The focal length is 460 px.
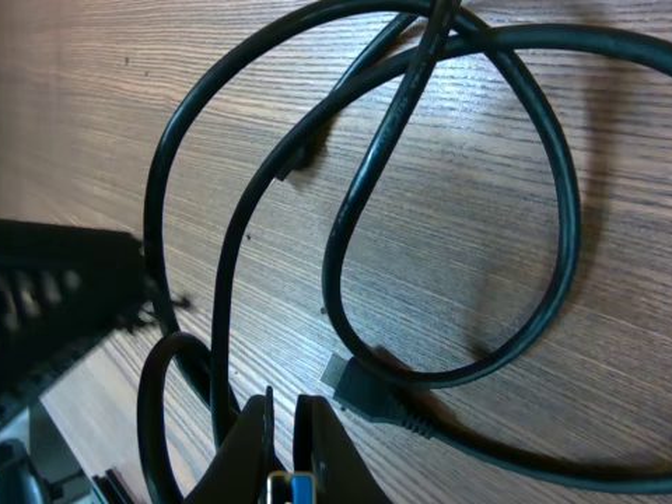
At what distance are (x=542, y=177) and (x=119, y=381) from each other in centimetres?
37.6

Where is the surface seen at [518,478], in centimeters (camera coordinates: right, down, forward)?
(6.4, 8.0, 16.6)

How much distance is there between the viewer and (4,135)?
542 millimetres

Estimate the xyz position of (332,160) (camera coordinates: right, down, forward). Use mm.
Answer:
(-2, -41, 204)

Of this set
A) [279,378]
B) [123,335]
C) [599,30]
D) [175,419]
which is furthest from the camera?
[123,335]

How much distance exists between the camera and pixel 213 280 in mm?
273

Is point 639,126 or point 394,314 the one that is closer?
point 639,126

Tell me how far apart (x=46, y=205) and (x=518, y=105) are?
486mm

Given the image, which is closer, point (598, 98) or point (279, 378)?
point (598, 98)

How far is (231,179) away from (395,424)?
0.152 meters

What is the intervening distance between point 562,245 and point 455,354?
0.190 feet

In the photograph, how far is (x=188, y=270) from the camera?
0.291 metres

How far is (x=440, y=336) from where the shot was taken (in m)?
0.180

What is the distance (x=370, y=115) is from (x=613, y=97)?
8.4 cm

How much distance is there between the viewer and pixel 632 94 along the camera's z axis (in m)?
0.134

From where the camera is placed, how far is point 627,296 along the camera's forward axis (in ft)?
0.459

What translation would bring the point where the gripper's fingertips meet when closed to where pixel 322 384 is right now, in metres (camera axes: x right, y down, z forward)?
(0.003, 0.030, 0.129)

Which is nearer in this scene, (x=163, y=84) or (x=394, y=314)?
(x=394, y=314)

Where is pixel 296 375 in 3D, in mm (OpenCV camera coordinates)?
(-21, 64, 235)

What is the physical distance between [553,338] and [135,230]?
0.944 ft

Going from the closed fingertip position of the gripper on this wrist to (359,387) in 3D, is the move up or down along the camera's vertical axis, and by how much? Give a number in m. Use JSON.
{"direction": "down", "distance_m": 0.022}

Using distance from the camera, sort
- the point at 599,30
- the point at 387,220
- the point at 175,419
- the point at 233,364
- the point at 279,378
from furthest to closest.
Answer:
1. the point at 175,419
2. the point at 233,364
3. the point at 279,378
4. the point at 387,220
5. the point at 599,30

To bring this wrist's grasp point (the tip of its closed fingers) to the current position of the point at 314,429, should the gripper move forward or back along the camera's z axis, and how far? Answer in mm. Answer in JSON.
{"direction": "back", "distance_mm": 18}

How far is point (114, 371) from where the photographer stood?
1.291 feet

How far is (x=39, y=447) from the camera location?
6.669 feet

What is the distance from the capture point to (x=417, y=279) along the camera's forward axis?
183mm

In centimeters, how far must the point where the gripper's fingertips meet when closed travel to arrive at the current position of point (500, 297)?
9.8
